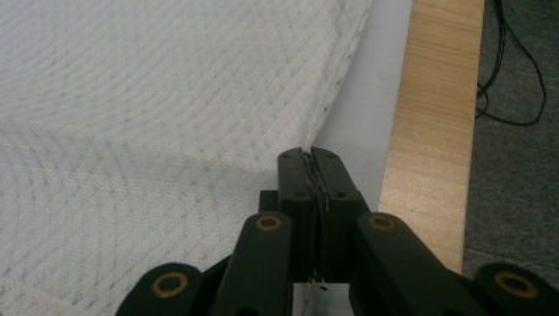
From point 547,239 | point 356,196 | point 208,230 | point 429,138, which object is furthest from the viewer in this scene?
point 547,239

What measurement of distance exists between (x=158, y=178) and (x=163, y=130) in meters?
0.022

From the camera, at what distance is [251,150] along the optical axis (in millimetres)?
122

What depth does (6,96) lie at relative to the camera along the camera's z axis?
0.490 feet

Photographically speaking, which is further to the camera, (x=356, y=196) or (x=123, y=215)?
(x=123, y=215)

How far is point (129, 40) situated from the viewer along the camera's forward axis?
156mm

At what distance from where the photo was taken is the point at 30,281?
0.404 ft

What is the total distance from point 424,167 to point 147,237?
0.390 feet

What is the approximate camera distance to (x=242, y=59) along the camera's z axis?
0.483 ft

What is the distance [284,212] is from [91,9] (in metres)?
0.160

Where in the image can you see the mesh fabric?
(157,93)

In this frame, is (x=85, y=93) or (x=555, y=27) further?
(x=555, y=27)

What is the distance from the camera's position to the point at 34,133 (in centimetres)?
13.7

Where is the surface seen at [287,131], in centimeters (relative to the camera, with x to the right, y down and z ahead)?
(0.3, -1.1, 12.5)

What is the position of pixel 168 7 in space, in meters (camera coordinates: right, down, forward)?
(-0.058, -0.078, 0.159)

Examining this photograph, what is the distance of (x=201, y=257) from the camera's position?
0.103 m

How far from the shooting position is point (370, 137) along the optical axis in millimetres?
141

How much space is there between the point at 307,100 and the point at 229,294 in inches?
3.74
